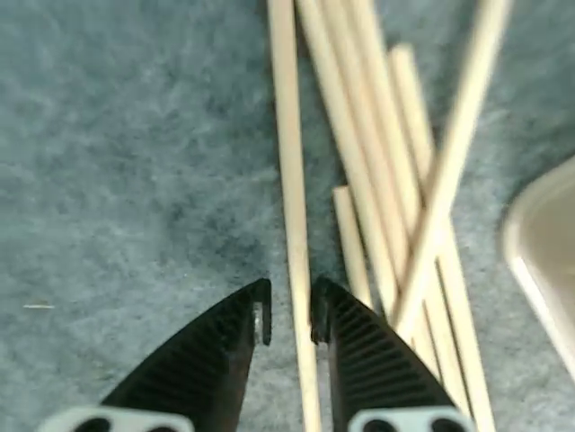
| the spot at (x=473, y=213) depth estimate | 11.3 cm. |
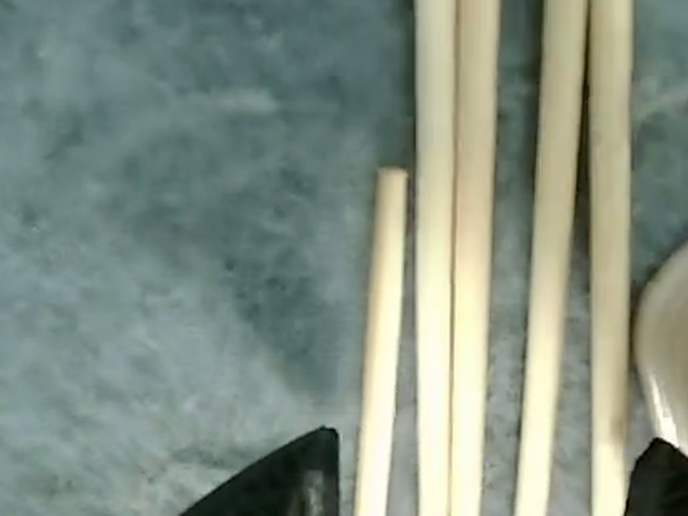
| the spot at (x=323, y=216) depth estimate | 11.9 cm. |
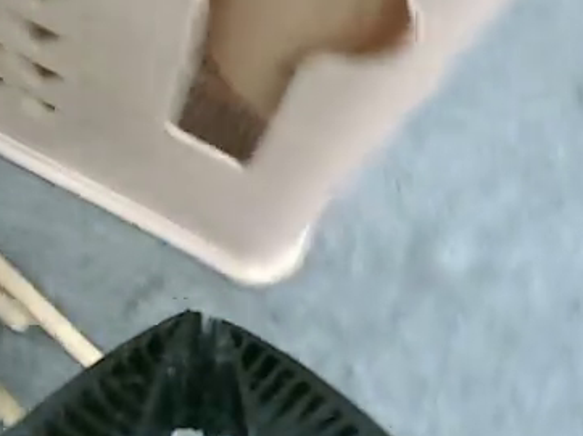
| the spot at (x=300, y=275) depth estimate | 23.2 cm. |
